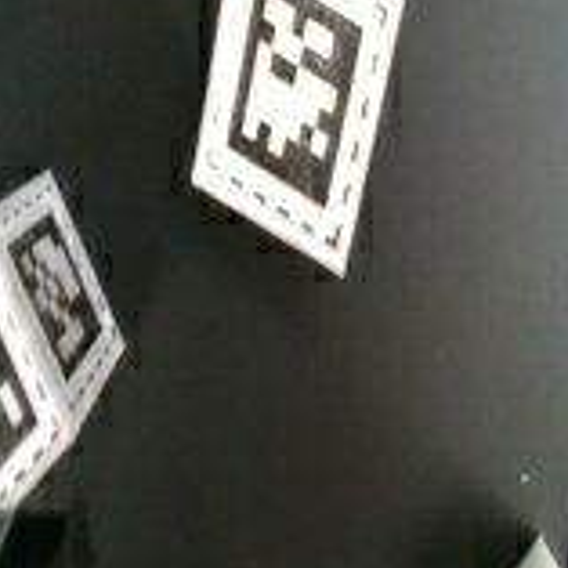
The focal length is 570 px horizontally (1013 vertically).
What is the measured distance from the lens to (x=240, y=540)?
152mm

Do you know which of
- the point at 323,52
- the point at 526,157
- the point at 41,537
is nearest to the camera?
the point at 41,537

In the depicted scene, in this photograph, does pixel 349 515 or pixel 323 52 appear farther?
pixel 349 515

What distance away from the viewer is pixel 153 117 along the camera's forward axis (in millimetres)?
136

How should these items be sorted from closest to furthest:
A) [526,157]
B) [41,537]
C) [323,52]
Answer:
1. [41,537]
2. [323,52]
3. [526,157]

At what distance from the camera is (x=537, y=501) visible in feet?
0.474

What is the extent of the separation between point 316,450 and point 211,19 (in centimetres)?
6.5

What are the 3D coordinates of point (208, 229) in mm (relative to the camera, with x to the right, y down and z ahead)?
(-19, -7, 140)

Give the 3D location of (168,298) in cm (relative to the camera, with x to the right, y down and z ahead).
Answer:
(-2.9, 0.2, 14.3)

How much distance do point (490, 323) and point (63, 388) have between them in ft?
0.320

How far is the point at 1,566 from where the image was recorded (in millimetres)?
72

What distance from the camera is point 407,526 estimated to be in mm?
148

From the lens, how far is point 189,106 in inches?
5.33

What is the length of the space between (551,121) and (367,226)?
4.4 centimetres

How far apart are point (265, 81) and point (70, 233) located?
6.2 centimetres

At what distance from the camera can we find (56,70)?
0.446 ft

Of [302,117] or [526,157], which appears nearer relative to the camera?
[302,117]

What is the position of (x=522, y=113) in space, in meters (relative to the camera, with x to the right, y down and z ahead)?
(0.055, -0.022, 0.131)

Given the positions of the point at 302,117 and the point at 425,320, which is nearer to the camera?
the point at 302,117

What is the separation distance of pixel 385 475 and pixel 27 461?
0.273ft

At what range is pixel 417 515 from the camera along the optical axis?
0.147 metres

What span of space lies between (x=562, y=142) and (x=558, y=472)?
0.152ft

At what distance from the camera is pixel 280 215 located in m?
0.107
